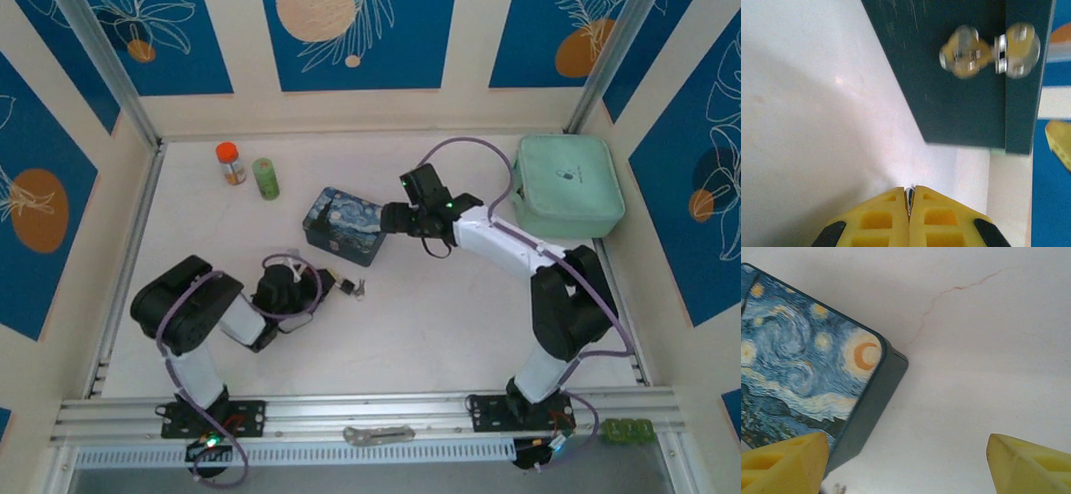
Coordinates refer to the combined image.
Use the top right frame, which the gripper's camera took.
Estimate depth: the spot at [752, 32]. No need to be exact.
The distance from the camera to the spot at [752, 32] is 5 cm.
which of the spot at [988, 146] and the spot at [926, 200] does the camera see from farther away
Looking at the spot at [988, 146] and the spot at [926, 200], the one further back is the spot at [988, 146].
Range to the spot at [840, 45]? No need to be exact.
In this image, the depth of the spot at [840, 45] is roughly 8 cm.
